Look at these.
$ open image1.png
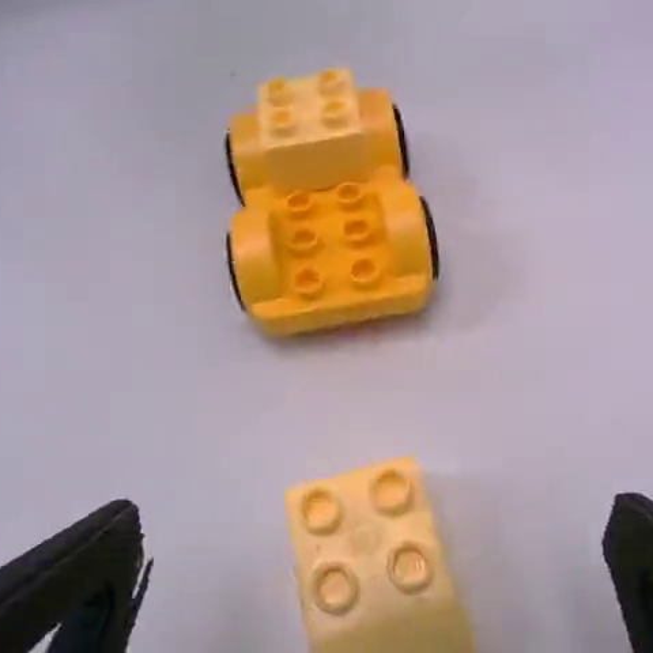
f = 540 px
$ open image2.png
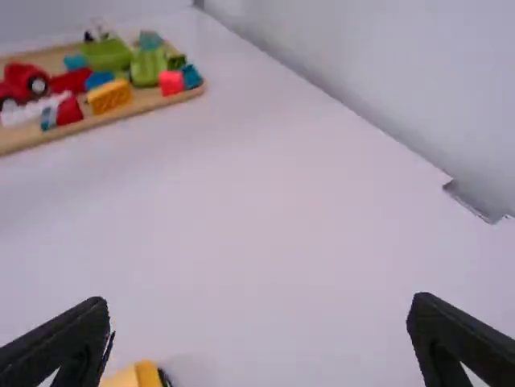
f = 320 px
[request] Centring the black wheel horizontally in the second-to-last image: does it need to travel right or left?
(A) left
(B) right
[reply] (A)
